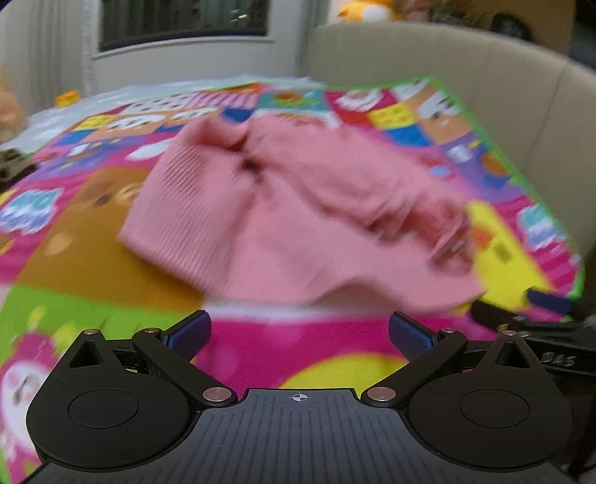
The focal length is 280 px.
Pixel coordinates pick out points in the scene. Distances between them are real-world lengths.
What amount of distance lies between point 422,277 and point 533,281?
0.188 m

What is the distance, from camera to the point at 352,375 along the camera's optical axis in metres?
0.159

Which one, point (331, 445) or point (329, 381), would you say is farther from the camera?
point (329, 381)

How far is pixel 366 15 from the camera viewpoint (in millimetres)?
996

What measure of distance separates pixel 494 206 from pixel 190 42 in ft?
7.287

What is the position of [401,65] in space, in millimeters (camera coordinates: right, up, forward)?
(299, 539, 664)

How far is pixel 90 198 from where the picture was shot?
0.242 m

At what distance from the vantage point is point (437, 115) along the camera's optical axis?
54.6cm

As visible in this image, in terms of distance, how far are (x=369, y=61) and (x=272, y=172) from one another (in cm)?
81.4

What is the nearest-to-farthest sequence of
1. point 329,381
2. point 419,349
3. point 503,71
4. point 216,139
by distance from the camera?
point 419,349 < point 329,381 < point 216,139 < point 503,71

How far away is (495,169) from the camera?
16.65 inches

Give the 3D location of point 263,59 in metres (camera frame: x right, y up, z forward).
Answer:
(-0.291, 1.475, 1.837)

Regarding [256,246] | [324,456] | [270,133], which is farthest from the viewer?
[270,133]

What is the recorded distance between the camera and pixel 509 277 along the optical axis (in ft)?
0.838

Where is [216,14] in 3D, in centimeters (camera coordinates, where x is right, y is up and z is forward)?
(-65.5, 182.8, 155.3)

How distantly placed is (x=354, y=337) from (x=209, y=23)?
2.411 m

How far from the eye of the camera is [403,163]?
34.4 centimetres

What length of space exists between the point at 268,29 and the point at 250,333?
2.336 meters

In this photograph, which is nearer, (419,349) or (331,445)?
(331,445)

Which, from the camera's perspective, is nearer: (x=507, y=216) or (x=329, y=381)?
(x=329, y=381)

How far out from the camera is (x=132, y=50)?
143.1cm

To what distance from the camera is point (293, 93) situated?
30.11 inches

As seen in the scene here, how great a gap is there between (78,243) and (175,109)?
549 mm
